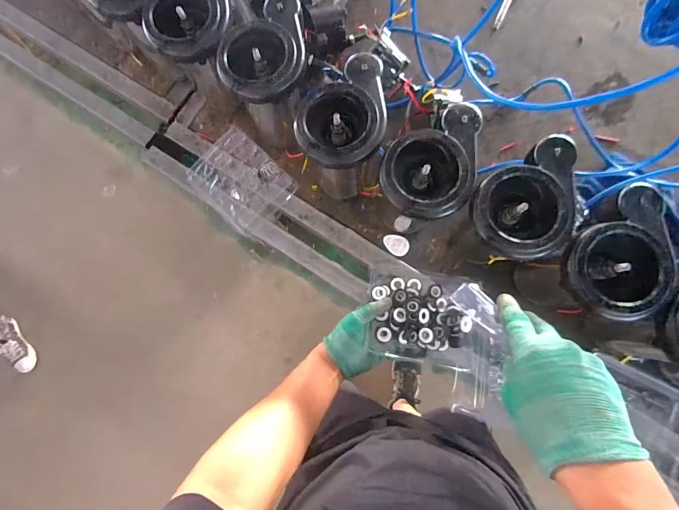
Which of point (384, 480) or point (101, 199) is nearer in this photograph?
point (384, 480)

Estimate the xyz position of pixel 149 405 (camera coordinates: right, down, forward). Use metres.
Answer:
(-0.883, 0.698, 1.575)

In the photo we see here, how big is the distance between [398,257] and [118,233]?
1.497 m

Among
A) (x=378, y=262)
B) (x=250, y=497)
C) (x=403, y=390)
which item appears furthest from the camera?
(x=403, y=390)

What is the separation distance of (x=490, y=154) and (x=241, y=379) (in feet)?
4.421

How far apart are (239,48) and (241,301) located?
1.176 metres

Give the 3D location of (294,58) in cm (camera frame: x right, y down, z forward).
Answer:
(-6.2, -27.3, 47.1)

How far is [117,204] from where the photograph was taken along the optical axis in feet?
5.112

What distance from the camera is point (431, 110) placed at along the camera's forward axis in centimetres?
56.9

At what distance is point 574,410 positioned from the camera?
25.8 centimetres

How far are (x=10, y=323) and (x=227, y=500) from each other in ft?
4.943

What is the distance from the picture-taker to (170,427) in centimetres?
154.6

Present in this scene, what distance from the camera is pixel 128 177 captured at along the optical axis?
1.557 metres

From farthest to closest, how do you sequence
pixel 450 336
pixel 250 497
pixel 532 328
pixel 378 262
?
pixel 378 262 > pixel 450 336 > pixel 250 497 > pixel 532 328

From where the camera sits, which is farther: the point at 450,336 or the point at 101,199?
the point at 101,199

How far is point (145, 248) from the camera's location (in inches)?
64.37

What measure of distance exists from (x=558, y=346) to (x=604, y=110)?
56.4cm

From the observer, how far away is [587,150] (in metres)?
0.620

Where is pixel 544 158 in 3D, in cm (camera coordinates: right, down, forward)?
(26.2, -12.4, 43.5)

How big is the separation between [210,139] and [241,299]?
0.954 meters

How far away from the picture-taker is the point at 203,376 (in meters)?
1.547

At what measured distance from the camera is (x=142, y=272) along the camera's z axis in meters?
1.634

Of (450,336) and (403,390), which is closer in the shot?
(450,336)
